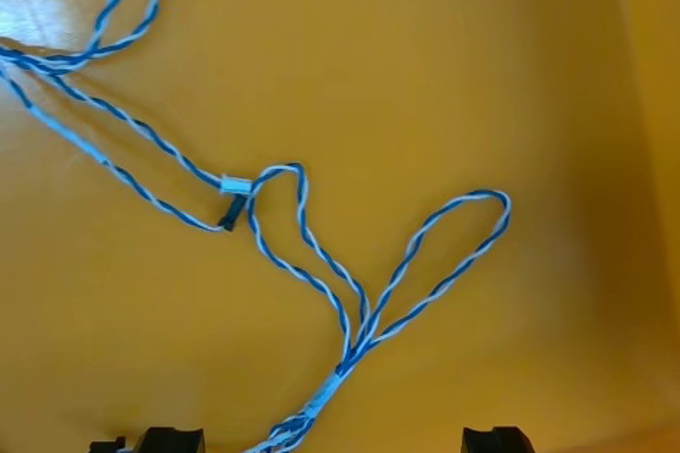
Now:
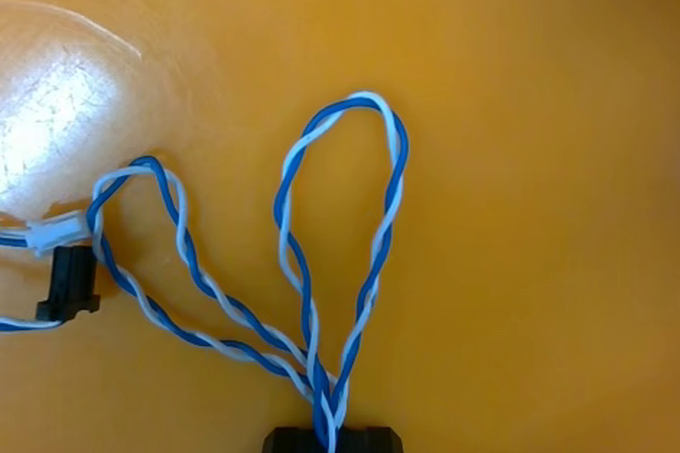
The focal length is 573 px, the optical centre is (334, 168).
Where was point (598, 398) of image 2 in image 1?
[466, 339]
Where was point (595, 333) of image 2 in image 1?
[476, 304]
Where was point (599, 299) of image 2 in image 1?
[484, 287]
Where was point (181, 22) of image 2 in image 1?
[349, 89]
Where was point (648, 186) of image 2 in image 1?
[525, 240]
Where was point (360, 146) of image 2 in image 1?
[405, 175]
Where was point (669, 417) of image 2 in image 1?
[495, 360]
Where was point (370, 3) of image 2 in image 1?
[436, 114]
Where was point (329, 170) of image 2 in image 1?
[386, 181]
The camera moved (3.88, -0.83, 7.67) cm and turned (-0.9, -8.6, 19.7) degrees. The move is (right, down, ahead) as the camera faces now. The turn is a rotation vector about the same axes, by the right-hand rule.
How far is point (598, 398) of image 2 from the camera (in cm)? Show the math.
Match in image 1: (466, 339)
Lens distortion: small
With the camera's turn undone = (466, 339) rotated by (0.9, 8.6, -19.7) degrees = (610, 266)
Shift in y = 266 - 398 = -132 px
Pixels from centre = 266 - 168 = 98 px
Depth = (focal length * move down - pixels from centre * move ahead) / shift = (573 * (-0.83) - 98 * 7.67) / (-132) = (-475.59 - 751.66) / (-132) = -1227.25 / (-132) = 9.3 cm
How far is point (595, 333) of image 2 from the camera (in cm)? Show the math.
Match in image 1: (476, 304)
Lens distortion: small
With the camera's turn undone = (476, 304) rotated by (0.9, 8.6, -19.7) degrees = (608, 228)
Shift in y = 228 - 333 = -105 px
Pixels from centre = 228 - 168 = 60 px
Depth = (focal length * move down - pixels from centre * move ahead) / shift = (573 * (-0.83) - 60 * 7.67) / (-105) = (-475.59 - 460.2) / (-105) = -935.79 / (-105) = 8.9 cm
